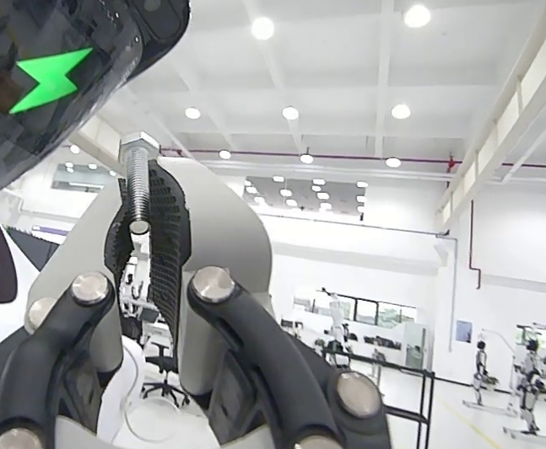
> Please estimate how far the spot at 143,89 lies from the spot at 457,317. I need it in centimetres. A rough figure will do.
About 635 cm.
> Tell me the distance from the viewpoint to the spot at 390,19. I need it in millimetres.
Roughly 4691 mm.
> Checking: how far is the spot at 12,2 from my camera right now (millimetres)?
I'd say 194 mm.
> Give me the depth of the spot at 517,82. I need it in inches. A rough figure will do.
213 in from the camera.
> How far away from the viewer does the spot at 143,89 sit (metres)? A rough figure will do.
It's roughly 6.20 m from the lens.
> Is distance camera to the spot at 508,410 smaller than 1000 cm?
Yes.
